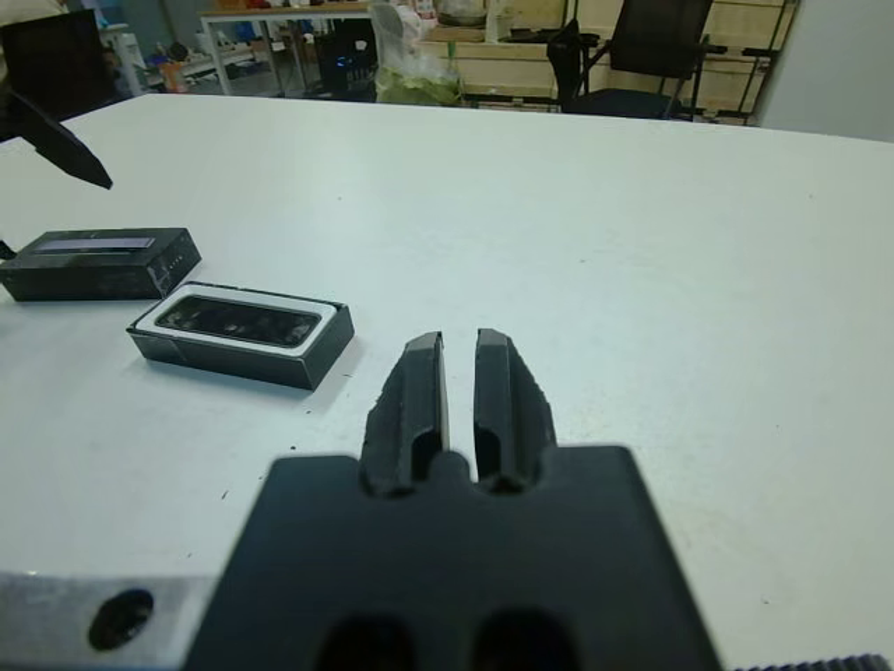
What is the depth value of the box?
Depth: 20.1 centimeters.
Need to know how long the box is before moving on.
My estimate is 11.1 centimeters.
